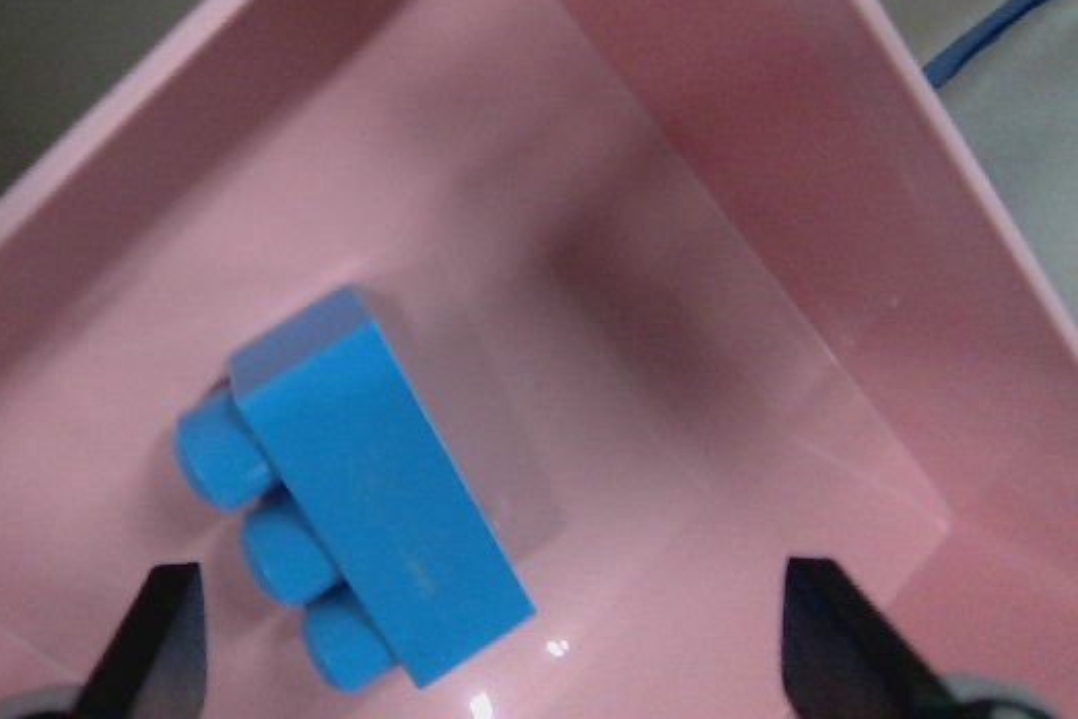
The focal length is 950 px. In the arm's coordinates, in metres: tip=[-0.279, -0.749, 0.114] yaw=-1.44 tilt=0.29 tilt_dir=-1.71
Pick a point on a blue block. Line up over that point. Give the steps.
Blue block: at (374, 511)
Spot straight below the gripper: (393, 415)
Offset right in the picture ≈ -0.004 m
Offset up in the picture ≈ -0.025 m
Picture right, in the arm's axes = (cos(yaw), sin(yaw)) = (cos(-1.44), sin(-1.44)) = (0.130, -0.991)
Picture up, in the arm's axes = (-sin(yaw), cos(yaw)) = (0.991, 0.130)
Move = offset right · picture right + offset up · picture up = -0.004 · (0.130, -0.991) + (-0.025) · (0.991, 0.130) = (-0.025, 0.001) m
Target = tip + move = (-0.279, -0.749) + (-0.025, 0.001) = (-0.304, -0.748) m
Distance to move = √((-0.025)² + 0.001²) = 0.025 m
Lined up already (within 0.02 m)? 0.025 ≥ 0.02, so no
